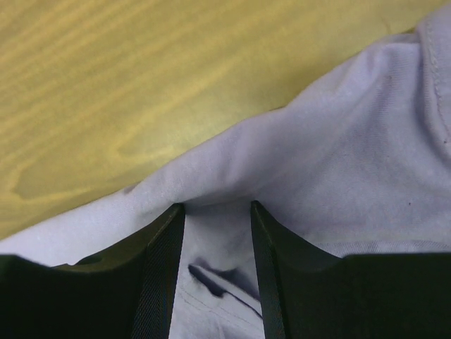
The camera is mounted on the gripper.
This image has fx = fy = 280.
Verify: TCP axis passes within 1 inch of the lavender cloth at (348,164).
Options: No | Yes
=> No
